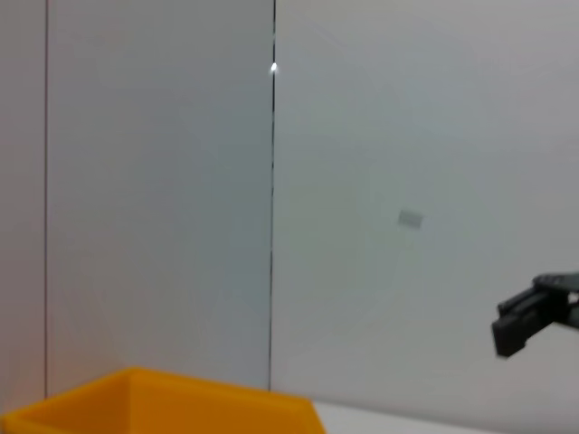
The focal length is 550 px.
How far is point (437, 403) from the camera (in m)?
0.72
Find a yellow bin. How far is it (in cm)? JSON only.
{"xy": [131, 401], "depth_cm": 50.8}
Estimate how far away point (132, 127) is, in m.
0.52
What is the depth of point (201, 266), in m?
0.63
